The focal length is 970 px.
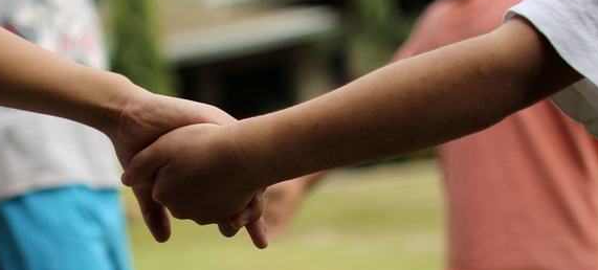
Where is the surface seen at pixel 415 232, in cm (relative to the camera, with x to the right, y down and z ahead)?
(93, 79, 805)

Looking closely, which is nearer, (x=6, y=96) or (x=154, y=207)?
(x=6, y=96)

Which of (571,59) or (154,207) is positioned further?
(154,207)

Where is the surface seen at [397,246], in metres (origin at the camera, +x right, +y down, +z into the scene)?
(0.71, 0.82, 7.33)

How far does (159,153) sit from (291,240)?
23.2 ft

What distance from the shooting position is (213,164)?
1209mm

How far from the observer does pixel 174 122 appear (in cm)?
125

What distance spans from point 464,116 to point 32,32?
127 centimetres

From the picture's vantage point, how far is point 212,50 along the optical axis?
1785 cm

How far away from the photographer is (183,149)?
123 cm

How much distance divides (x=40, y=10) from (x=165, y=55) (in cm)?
1531

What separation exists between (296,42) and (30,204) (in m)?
15.6

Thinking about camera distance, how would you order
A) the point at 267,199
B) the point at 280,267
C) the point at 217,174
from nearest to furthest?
1. the point at 217,174
2. the point at 267,199
3. the point at 280,267

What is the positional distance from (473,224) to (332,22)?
13998 mm

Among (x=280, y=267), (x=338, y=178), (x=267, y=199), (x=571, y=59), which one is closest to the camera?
(x=571, y=59)

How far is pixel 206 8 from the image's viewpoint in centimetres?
2092

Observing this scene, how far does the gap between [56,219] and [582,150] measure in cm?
115

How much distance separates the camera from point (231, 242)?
874cm

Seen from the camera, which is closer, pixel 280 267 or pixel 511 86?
pixel 511 86

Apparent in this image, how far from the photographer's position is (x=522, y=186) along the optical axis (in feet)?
7.23

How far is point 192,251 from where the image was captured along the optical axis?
8.11 meters

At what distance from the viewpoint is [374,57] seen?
44.8ft

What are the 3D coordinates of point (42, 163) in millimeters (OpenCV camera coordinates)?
(-542, 62, 2018)
